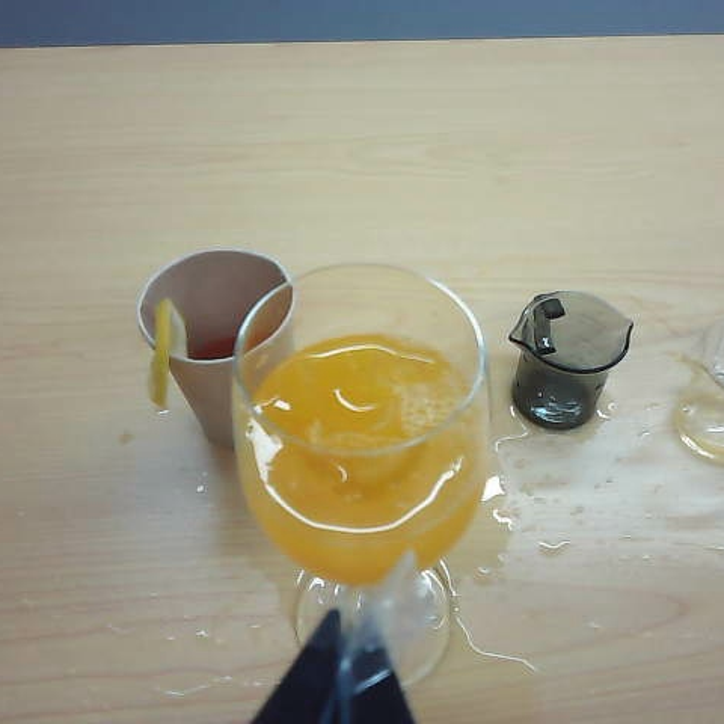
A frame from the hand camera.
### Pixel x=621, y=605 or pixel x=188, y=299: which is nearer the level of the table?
pixel x=621, y=605

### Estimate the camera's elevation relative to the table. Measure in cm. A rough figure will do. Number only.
33

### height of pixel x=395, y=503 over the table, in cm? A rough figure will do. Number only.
16

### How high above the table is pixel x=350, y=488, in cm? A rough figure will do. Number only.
17

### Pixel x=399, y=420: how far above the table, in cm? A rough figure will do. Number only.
17

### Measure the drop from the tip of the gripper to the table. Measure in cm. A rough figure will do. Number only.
24

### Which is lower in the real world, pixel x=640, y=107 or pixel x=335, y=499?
pixel x=640, y=107

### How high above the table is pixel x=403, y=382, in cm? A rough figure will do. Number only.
17

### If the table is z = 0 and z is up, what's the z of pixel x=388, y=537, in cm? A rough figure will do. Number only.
16

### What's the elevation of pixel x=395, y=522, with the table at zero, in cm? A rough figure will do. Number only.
16

